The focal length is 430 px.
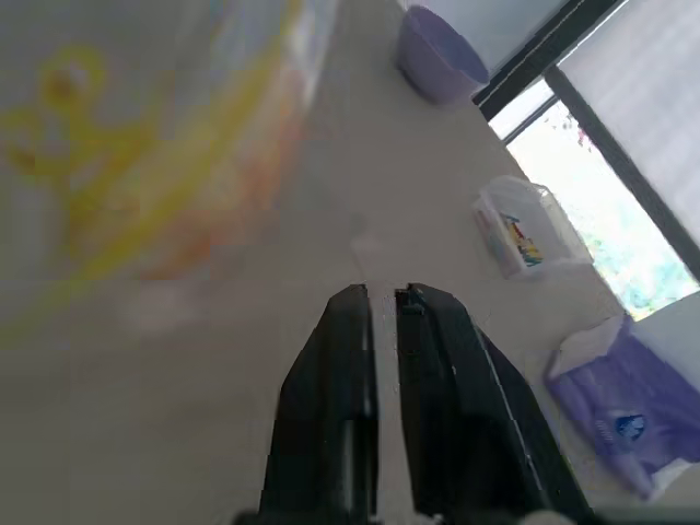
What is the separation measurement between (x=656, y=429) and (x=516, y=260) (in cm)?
17.3

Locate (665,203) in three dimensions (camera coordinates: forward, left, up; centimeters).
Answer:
(71.9, -54.0, 9.7)

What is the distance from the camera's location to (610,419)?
334 mm

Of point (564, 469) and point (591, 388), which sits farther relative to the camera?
point (591, 388)

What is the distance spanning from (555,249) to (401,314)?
16.81 inches

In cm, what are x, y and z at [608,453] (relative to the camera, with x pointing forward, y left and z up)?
(34.2, -21.1, -15.4)

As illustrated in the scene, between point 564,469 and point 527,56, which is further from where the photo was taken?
point 527,56

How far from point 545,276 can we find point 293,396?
0.436 metres

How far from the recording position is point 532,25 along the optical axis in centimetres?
75.8

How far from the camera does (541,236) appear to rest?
1.525 ft

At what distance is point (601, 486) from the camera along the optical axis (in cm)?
33.0

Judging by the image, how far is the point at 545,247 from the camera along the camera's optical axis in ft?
1.499

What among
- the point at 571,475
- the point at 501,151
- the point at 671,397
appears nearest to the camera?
the point at 571,475

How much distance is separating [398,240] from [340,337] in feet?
0.933

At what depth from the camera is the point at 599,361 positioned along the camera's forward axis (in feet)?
1.097

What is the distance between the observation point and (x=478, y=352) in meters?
0.070

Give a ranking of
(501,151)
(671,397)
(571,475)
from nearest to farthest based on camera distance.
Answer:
(571,475) → (671,397) → (501,151)

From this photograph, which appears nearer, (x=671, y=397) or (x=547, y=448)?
(x=547, y=448)

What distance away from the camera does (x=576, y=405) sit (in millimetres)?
347

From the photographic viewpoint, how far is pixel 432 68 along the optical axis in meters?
0.491

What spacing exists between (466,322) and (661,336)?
35.8 centimetres

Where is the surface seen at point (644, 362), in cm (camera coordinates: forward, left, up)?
(33.4, -23.5, -7.9)

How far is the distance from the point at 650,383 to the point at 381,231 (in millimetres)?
236
